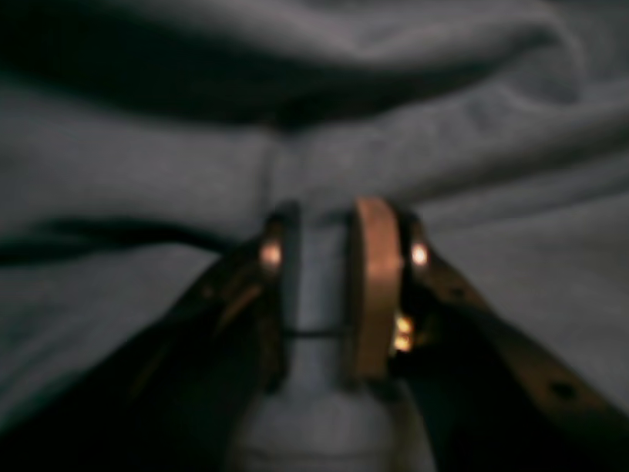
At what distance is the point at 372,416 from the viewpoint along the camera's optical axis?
0.359 ft

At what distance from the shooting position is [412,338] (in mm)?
94

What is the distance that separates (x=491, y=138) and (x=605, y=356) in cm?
7.5

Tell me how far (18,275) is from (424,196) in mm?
111

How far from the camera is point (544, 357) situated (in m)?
0.066

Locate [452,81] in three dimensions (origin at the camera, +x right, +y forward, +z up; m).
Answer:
(0.039, 0.119, 0.044)

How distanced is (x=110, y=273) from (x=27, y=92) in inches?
2.01

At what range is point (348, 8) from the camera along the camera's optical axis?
0.115 m

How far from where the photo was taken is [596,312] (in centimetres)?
12.2

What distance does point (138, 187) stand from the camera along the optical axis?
0.113 metres

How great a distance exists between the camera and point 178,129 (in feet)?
0.384

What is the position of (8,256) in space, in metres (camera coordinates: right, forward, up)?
(-0.079, 0.111, -0.005)

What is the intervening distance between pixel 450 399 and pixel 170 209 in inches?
3.26

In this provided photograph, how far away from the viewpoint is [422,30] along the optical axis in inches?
4.51

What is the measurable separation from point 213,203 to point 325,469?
0.251ft

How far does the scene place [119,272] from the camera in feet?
0.376

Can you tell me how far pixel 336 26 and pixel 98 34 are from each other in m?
0.060

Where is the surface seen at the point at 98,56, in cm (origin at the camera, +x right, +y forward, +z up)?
(-5.4, 11.0, 4.5)
